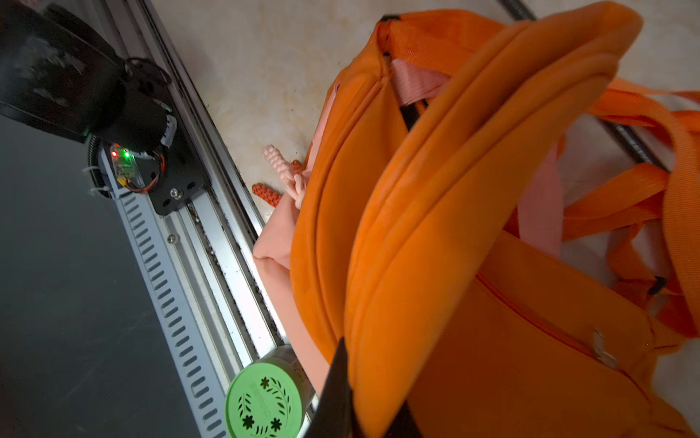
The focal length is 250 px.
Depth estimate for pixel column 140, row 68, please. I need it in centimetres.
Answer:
About 31.3 cm from the camera.
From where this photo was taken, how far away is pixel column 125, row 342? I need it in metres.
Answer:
It's 0.279 m away.
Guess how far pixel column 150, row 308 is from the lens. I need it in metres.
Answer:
It's 0.280 m away.
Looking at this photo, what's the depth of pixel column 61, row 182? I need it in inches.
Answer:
I'd say 12.6 in.
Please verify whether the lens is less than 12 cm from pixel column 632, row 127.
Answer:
No
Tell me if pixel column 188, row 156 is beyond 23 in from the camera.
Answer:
No
